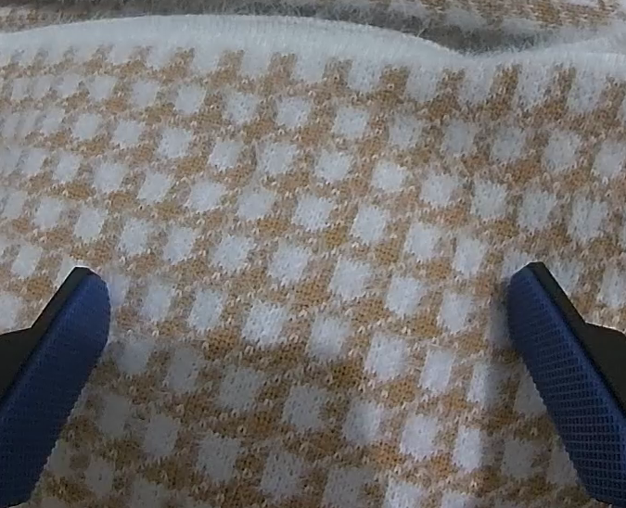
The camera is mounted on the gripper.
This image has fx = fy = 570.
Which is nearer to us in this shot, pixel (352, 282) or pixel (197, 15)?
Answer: pixel (352, 282)
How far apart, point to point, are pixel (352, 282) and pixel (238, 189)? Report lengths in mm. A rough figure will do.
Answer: 32 mm
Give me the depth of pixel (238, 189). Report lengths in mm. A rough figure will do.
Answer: 123 mm
